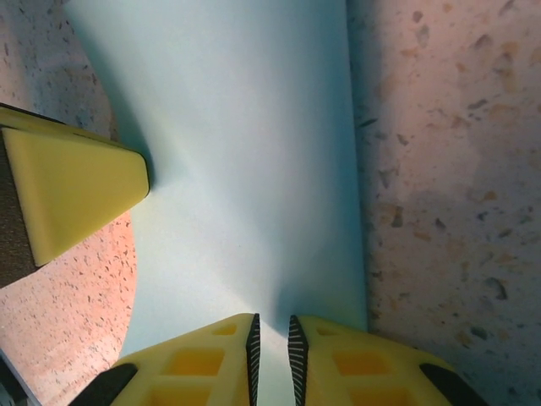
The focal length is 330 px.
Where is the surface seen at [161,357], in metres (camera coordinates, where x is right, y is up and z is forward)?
(-0.022, -0.030, 0.065)

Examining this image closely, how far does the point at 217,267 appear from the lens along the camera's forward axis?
104 millimetres

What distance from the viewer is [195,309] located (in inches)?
4.62

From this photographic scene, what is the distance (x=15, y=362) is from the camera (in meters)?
0.309

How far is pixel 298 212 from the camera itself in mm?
80

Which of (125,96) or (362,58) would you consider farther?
(125,96)

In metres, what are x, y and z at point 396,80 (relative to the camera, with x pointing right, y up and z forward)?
(0.023, 0.024, 0.062)

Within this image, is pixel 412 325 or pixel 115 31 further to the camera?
pixel 115 31

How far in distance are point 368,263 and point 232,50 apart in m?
0.060

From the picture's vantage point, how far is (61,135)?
0.087 meters

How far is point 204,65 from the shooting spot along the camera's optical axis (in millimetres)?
85

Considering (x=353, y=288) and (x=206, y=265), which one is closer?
(x=353, y=288)

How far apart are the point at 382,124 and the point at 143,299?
0.119m

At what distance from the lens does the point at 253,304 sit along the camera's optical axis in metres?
0.099

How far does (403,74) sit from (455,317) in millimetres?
49

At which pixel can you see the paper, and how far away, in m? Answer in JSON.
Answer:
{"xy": [245, 169], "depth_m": 0.086}

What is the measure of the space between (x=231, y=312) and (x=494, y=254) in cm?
7.5

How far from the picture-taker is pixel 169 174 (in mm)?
105
